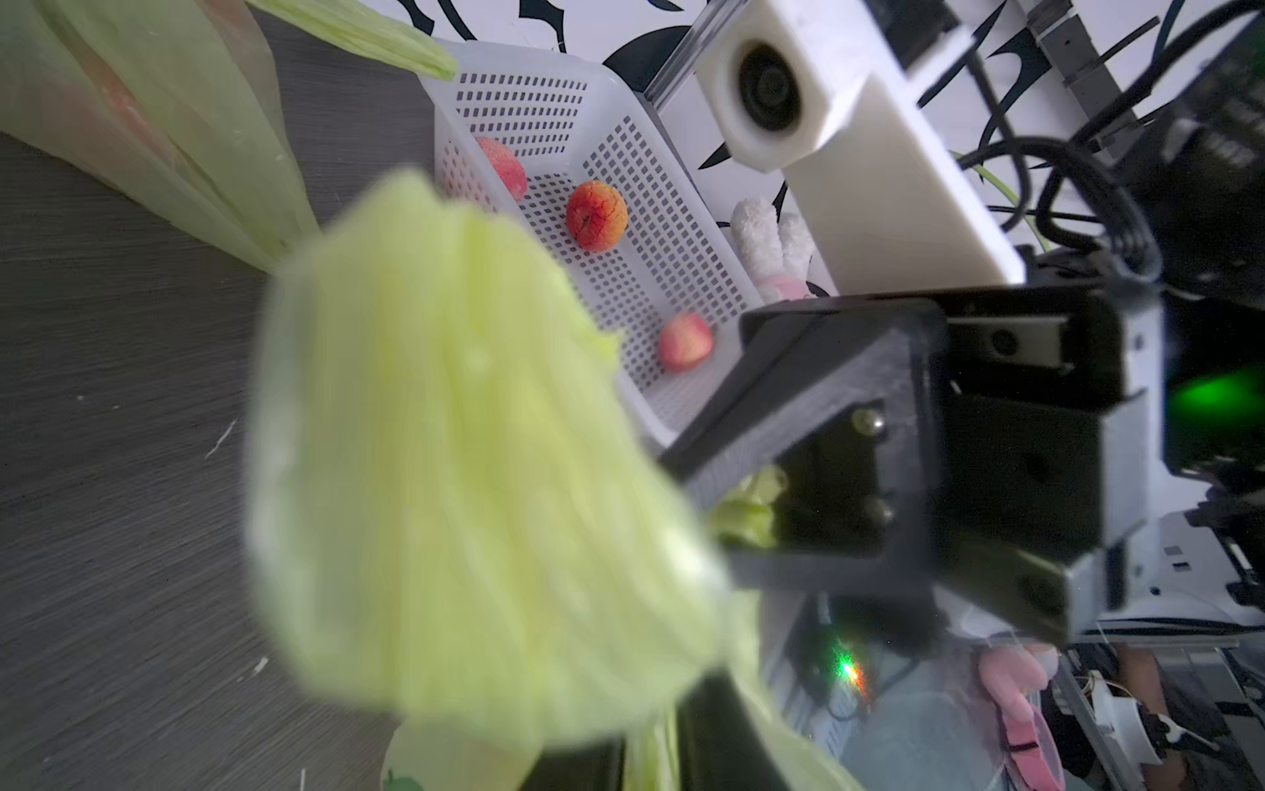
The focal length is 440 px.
<question>In a right-to-left scan of the image, is the bag near x=142, y=91 met after or before the midpoint?</question>
<answer>After.</answer>
<question>Which half of the photo would you search to find the part of the bag near x=142, y=91, right or left?</question>
<answer>Left.</answer>
